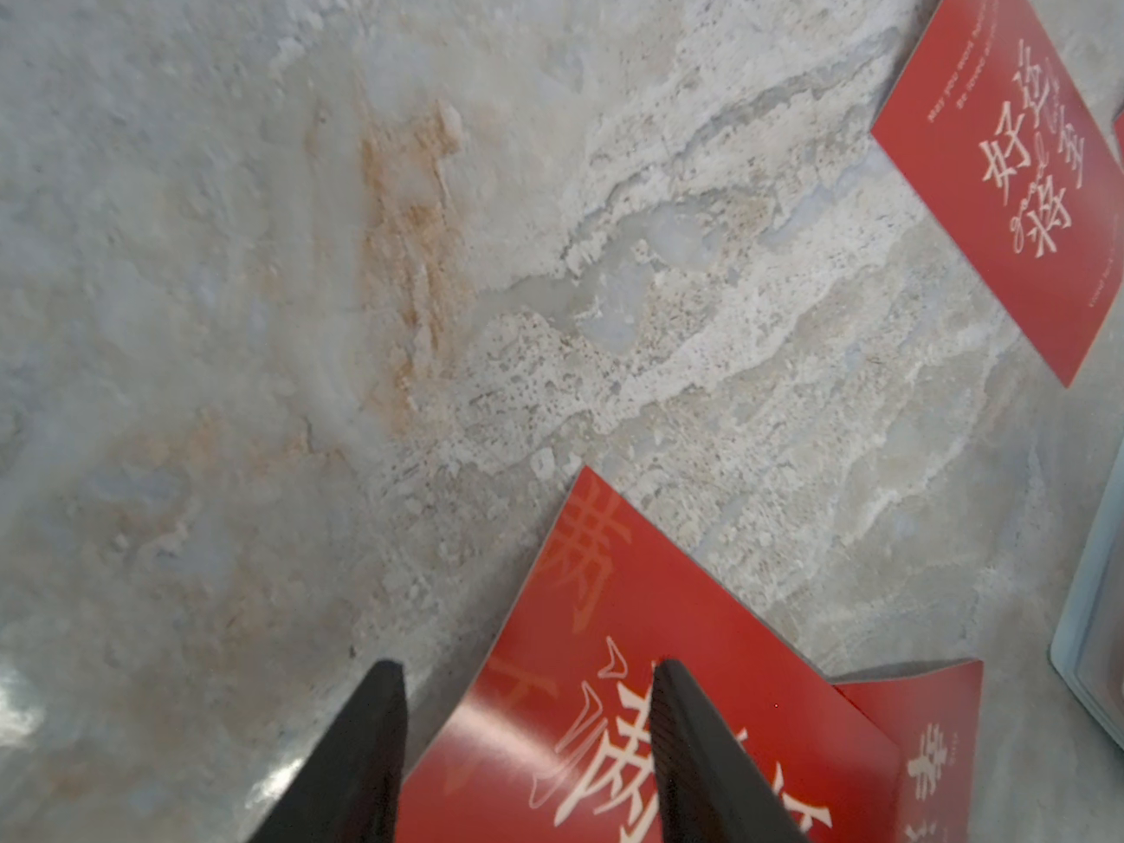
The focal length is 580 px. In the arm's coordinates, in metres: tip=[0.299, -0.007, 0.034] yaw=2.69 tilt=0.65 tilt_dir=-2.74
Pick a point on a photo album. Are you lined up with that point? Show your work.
Photo album: pixel (1115, 586)
Spot straight below the gripper: (478, 622)
Offset right in the image ≈ 0.264 m
Offset up in the image ≈ -0.035 m (as if seen from straight overhead; perspective puts the point's pixel above the landing spot)
Image right, in the arm's axes = (cos(yaw), sin(yaw)) = (cos(2.69), sin(2.69)) = (-0.900, 0.436)
Image up, in the arm's axes = (-sin(yaw), cos(yaw)) = (-0.436, -0.900)
Move = offset right × image right + offset up × image up = 0.264 × (-0.900, 0.436) + (-0.035) × (-0.436, -0.900) = (-0.222, 0.147) m
Target = tip + move = (0.299, -0.007) + (-0.222, 0.147) = (0.077, 0.140) m
Distance to move = √((-0.222)² + 0.147²) = 0.266 m
Lined up (within 0.02 m)? 0.266 ≥ 0.02, so no
